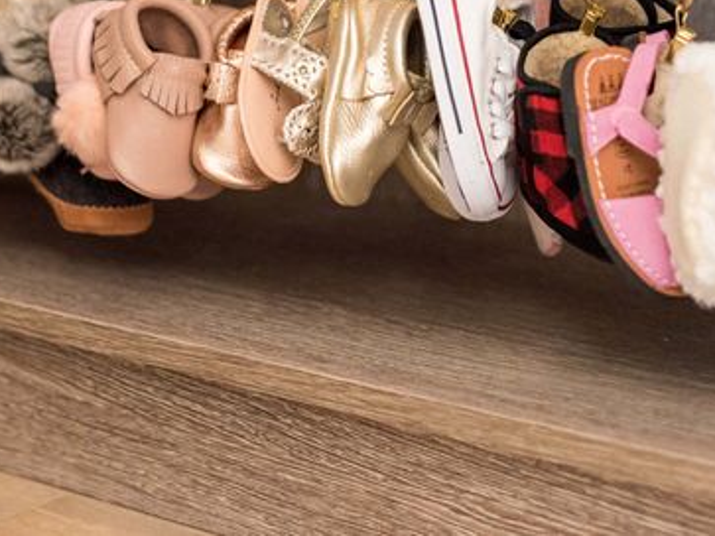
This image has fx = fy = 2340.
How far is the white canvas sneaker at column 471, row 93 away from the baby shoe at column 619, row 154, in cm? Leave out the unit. 7.9
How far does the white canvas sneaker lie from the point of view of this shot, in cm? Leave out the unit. 111.9
